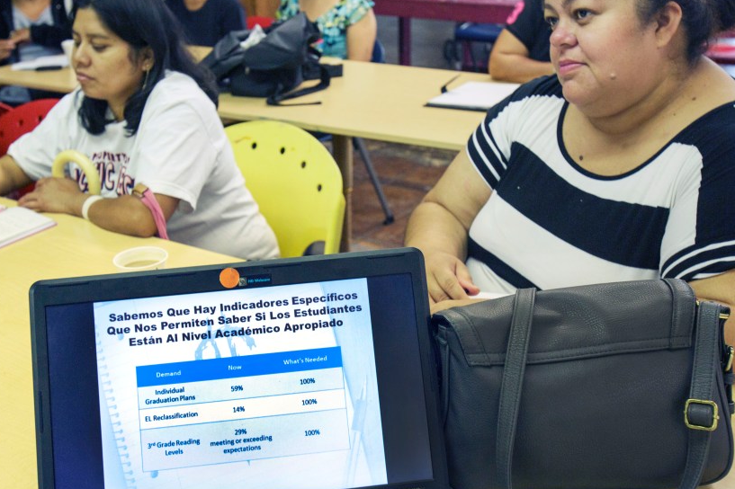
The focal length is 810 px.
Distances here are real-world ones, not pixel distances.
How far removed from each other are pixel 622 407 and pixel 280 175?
1313 mm

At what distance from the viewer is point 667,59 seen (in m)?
1.25

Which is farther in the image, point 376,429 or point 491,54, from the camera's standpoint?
point 491,54

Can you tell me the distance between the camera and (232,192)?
1.95 metres

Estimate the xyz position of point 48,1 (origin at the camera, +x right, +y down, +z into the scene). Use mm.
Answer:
(-1626, -1239, 4017)

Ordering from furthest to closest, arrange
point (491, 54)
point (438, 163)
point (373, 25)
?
point (438, 163) > point (373, 25) > point (491, 54)

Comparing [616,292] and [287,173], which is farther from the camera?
[287,173]

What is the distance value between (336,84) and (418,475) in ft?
8.01

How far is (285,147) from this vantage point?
2.03 meters

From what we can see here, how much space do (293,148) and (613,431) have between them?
1299 mm

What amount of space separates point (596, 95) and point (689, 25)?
17cm

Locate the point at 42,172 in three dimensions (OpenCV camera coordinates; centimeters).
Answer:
(-84, -19, 205)

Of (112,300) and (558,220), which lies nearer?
(112,300)

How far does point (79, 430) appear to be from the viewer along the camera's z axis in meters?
0.85

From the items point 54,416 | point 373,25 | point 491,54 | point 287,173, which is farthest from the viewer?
point 373,25

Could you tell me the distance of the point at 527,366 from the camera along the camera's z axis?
0.87 meters

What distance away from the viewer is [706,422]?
0.85 meters

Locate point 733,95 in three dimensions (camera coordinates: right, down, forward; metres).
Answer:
(0.57, -0.23, 1.27)

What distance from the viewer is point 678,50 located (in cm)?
126

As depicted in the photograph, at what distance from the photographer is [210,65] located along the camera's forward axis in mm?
2987

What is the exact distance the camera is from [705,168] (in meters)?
1.22

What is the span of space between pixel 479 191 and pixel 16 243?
960 millimetres

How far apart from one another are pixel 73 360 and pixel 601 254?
86 cm
